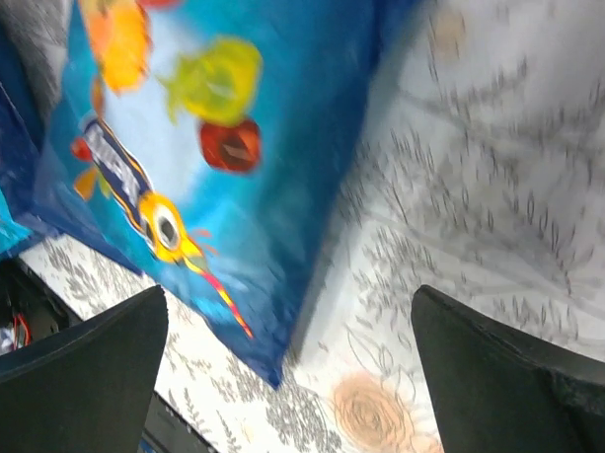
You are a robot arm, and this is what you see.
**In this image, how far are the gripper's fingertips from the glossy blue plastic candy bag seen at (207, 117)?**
Estimated at 2.8 in.

